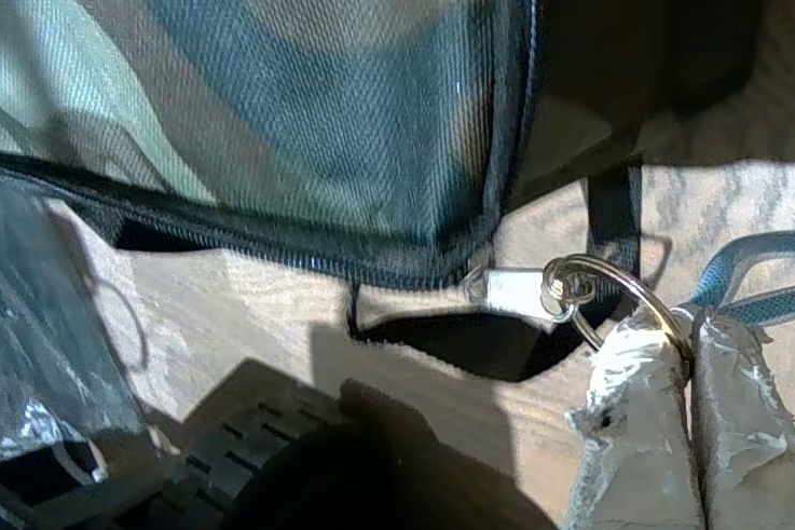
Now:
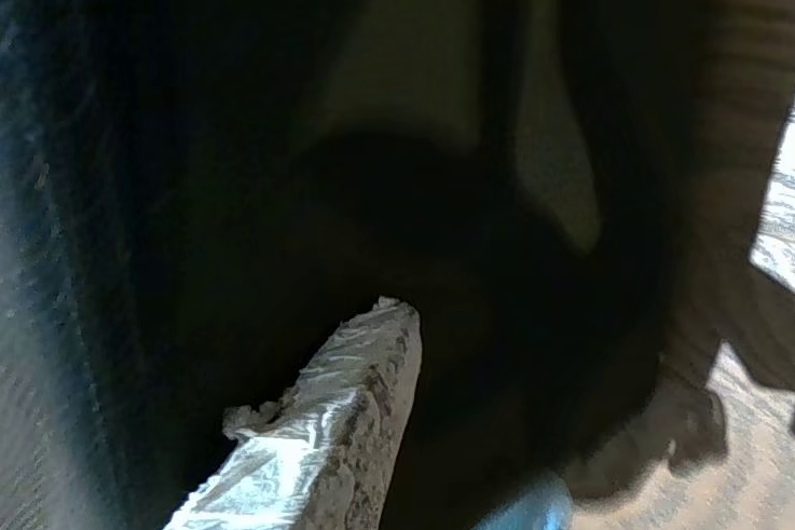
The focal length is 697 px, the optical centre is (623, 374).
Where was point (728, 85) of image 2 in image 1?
out of view
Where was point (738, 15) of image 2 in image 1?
out of view
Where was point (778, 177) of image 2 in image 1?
out of view
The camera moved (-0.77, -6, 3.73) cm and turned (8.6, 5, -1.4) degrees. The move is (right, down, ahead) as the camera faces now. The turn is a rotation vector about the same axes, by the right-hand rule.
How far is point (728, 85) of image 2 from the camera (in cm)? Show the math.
In image 1: out of view, so can't triangulate
Depth ≈ 20.1 cm
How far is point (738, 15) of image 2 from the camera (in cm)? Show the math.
In image 1: out of view, so can't triangulate
Depth ≈ 19.3 cm
